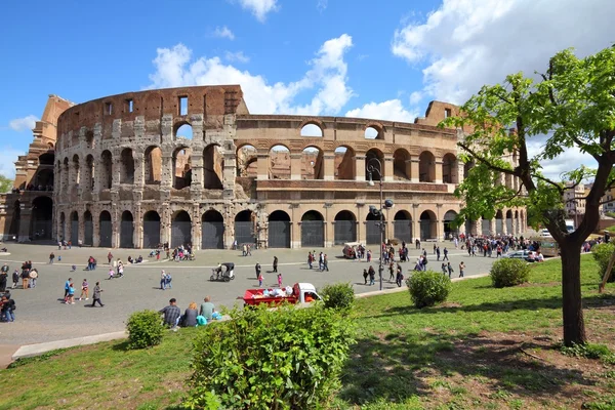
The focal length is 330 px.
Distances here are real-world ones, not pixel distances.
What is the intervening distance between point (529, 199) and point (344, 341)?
462 cm

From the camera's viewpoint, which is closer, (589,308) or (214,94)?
(589,308)

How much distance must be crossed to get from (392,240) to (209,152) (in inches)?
796

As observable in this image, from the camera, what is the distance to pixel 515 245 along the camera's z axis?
29812mm

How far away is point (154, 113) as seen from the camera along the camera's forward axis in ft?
104

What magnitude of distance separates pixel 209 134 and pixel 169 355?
86.1 ft

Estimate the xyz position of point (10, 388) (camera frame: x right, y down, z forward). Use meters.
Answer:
(-6.06, 3.76, 6.67)

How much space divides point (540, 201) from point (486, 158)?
4.70ft

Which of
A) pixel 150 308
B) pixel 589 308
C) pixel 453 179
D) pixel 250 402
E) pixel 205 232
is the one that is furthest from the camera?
pixel 453 179

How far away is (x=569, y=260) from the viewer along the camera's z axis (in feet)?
19.2

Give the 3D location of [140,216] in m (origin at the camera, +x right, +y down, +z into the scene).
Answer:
(-15.92, 1.13, 31.23)

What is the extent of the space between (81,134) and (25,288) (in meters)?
23.8

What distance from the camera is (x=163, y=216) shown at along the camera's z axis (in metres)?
30.7

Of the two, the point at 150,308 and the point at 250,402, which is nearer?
the point at 250,402

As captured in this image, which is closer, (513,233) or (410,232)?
(410,232)

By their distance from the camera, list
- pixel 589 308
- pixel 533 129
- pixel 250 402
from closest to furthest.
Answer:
1. pixel 250 402
2. pixel 533 129
3. pixel 589 308

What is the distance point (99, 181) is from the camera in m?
33.8

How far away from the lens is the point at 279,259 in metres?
25.5

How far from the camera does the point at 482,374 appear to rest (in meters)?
5.12

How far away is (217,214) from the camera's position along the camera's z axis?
33438 mm

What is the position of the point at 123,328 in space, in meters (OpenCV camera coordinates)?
(-6.23, 4.18, 11.07)

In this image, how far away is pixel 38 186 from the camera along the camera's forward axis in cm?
4394

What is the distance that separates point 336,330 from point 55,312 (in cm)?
1455
